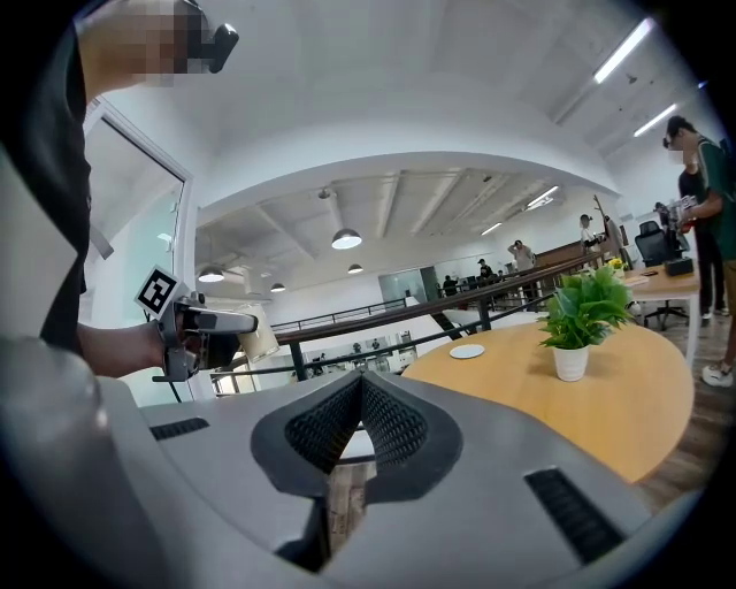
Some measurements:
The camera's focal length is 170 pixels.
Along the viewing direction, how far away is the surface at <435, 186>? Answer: 4218 millimeters.
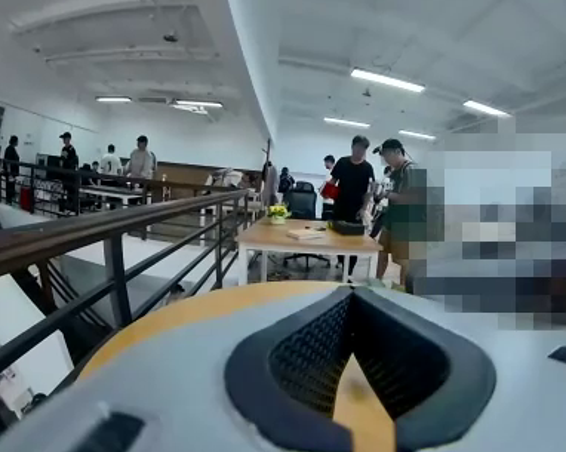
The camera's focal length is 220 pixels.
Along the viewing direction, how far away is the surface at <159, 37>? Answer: 3306 millimeters.
